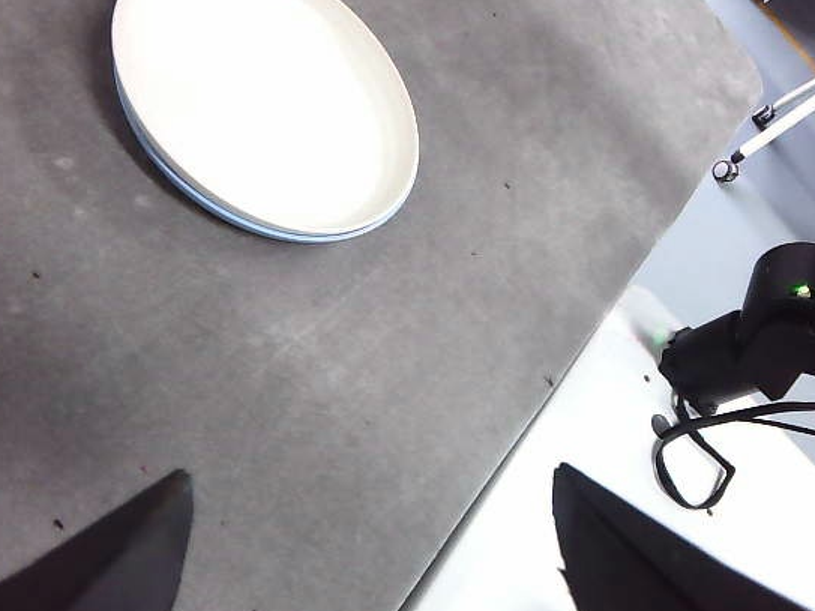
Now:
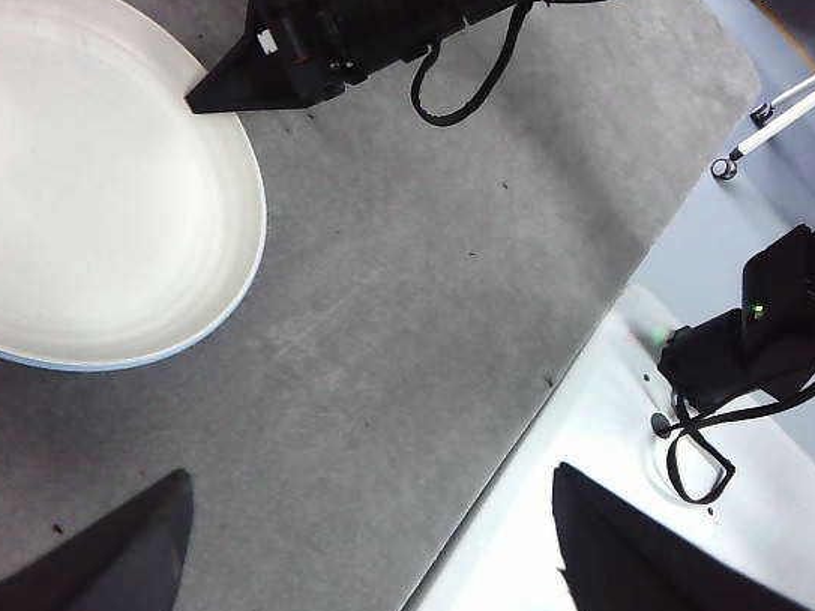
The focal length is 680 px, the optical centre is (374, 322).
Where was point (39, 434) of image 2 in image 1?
[40, 430]
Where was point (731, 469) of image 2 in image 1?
[731, 469]
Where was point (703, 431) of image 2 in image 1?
[702, 432]
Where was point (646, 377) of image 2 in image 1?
[646, 378]
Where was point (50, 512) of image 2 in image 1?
[50, 508]
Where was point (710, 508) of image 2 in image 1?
[710, 510]
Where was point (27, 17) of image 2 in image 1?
moved
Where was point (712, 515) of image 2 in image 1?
[711, 517]
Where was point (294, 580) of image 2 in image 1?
[294, 577]
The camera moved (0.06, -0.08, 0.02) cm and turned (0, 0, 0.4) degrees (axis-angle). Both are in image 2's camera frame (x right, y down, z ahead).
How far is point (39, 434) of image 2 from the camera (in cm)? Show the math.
Same point in image 1: (40, 430)
Lens distortion: small
Without the rotation = (40, 430) rotated by (0, 0, -0.4) degrees = (41, 432)
Disparity in x = 41 - 39 = 2 px, too small to triangulate
Estimated depth ~ 31.6 cm
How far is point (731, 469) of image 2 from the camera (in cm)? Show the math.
Same point in image 1: (731, 469)
Lens distortion: small
Without the rotation = (731, 469) rotated by (0, 0, -0.4) degrees = (732, 467)
Disparity in y = 467 - 469 = -2 px, too small to triangulate
Estimated depth ~ 52.5 cm
